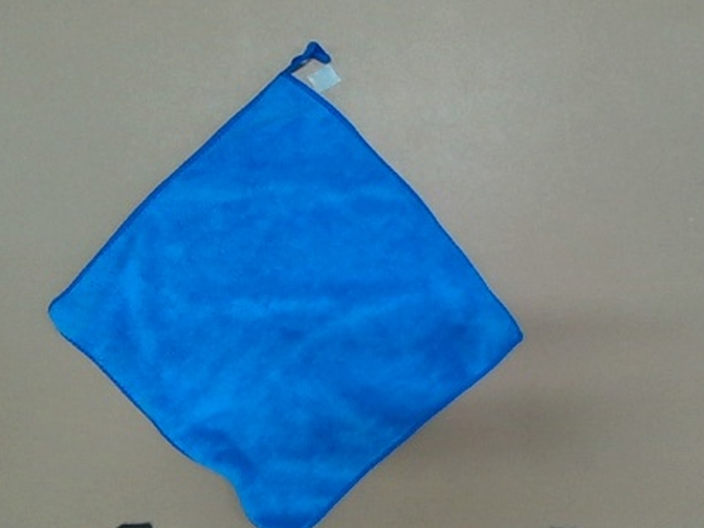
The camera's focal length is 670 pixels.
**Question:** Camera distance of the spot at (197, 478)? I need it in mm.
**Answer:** 575 millimeters

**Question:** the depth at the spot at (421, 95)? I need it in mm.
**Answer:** 541 millimeters

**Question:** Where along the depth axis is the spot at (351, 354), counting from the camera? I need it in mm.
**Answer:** 555 millimeters

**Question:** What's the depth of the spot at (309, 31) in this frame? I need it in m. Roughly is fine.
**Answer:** 0.54 meters

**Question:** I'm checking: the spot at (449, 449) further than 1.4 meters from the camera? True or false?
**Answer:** false

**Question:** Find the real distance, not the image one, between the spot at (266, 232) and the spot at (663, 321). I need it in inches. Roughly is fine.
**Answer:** 13 inches

